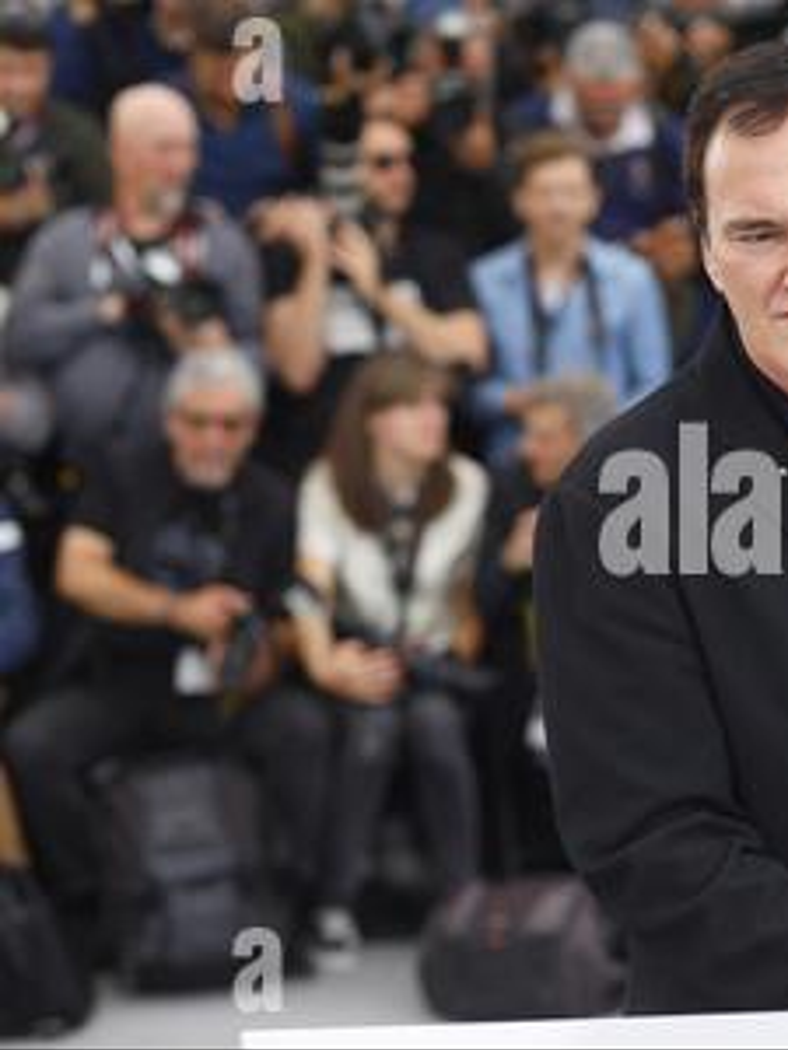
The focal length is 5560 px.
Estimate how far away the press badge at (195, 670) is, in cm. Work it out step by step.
Opposite edges: (195, 645), (195, 697)
Physical size ≈ 11.2 cm
Size in the image = 697 − 645 = 52 px
Depth = focal length × physical size / size in the image = 5560 × 11.2 / 52 = 1197.5 cm
